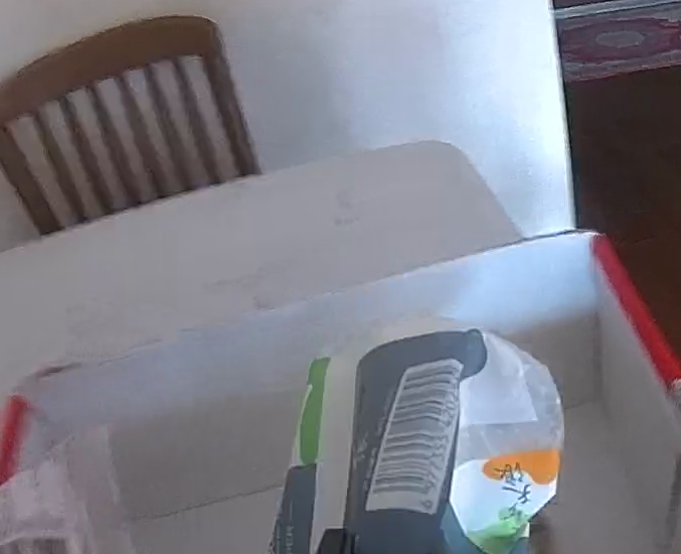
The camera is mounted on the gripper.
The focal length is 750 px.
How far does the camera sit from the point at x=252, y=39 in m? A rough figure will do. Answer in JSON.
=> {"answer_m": 1.2}
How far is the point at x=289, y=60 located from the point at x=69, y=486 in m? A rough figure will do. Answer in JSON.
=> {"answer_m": 1.2}
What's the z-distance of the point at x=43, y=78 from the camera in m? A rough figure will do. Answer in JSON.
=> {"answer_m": 1.2}
